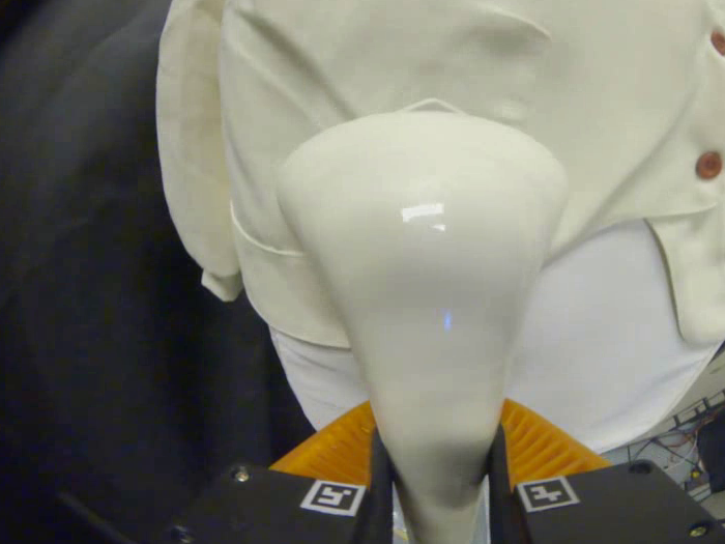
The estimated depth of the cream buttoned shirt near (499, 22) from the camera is 4 in.
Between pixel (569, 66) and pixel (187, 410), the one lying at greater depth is pixel (187, 410).
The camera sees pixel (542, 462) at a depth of 3 in.
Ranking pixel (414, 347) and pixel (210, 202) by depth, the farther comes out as pixel (210, 202).
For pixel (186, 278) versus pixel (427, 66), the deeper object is pixel (186, 278).
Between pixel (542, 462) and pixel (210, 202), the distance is 8 in.
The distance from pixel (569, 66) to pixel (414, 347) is 5 in.
